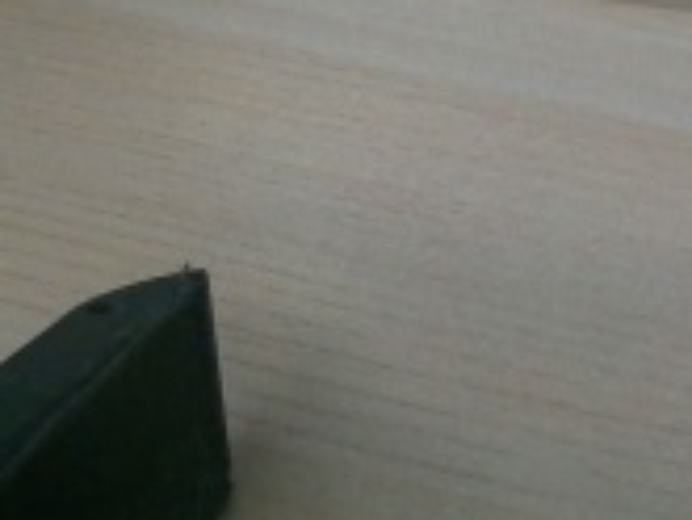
Work out whether the point at [90, 27] or the point at [304, 228] is the more distant one.
1) the point at [304, 228] 2) the point at [90, 27]
2
Work out whether the point at [195, 488] or the point at [199, 249] is the more distant one.
1) the point at [195, 488] 2) the point at [199, 249]
2
The point at [165, 27] — depth?
1) 7.1 centimeters 2) 13.7 centimeters
2
Now find how far the point at [589, 60] is from the point at [165, 27].
1) 6.0 centimeters 2) 12.4 centimeters 3) 8.6 centimeters 4) 17.8 centimeters
1
How distant is the point at [90, 27] from the point at [371, 52]?
1) 4.1 centimeters 2) 11.1 centimeters 3) 2.5 centimeters 4) 6.7 centimeters
1
Depth reading at the point at [589, 60]?
1) 12.0 centimeters 2) 8.1 centimeters
1
Say the depth of the point at [371, 52].
1) 20.2 centimeters 2) 8.1 centimeters 3) 12.8 centimeters
3
